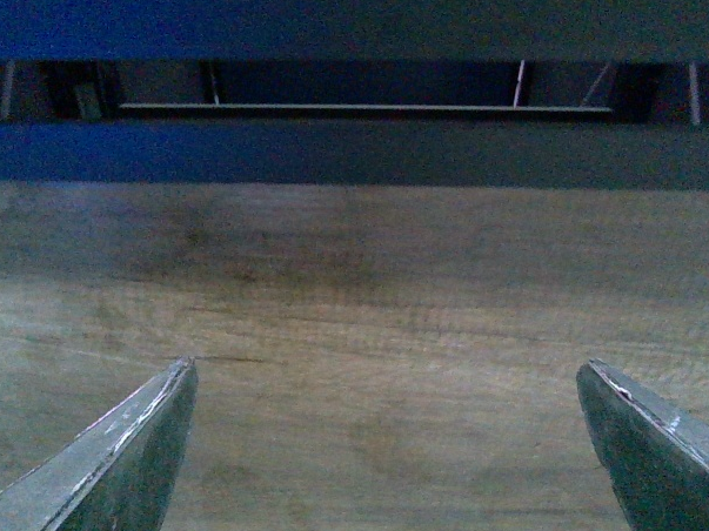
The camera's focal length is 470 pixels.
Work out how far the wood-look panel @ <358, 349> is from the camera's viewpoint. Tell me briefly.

Somewhere near 9.5 in.

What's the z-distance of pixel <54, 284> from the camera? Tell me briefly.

Roughly 9.1 in.

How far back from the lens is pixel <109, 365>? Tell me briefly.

Its depth is about 10.0 in.

